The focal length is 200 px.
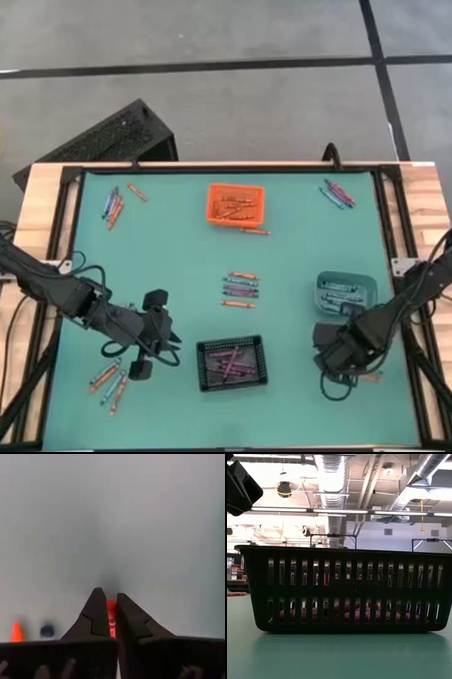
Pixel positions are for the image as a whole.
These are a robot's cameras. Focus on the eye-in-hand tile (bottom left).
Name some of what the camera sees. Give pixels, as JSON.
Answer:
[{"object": "orange crayon", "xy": [110, 618]}]

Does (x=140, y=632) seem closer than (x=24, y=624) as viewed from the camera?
Yes

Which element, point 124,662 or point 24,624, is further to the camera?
point 24,624

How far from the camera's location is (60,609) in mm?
117

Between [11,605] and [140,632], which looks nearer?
[140,632]

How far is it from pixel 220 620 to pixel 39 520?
0.121 metres

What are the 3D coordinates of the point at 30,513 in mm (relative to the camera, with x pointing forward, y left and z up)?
(101, 42, 27)

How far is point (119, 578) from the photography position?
11.6cm

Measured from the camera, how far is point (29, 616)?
0.382 ft

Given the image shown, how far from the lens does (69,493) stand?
0.100 m

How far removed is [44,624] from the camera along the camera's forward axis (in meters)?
0.119

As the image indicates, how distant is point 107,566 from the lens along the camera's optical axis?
0.113 m

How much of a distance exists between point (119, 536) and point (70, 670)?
8.1 centimetres

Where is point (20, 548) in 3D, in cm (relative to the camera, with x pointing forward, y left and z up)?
(10.5, 4.9, 1.0)

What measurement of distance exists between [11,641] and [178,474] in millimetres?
132

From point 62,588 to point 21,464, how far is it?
0.067 metres

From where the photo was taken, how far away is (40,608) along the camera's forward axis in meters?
0.116

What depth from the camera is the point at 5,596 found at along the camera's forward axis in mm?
112
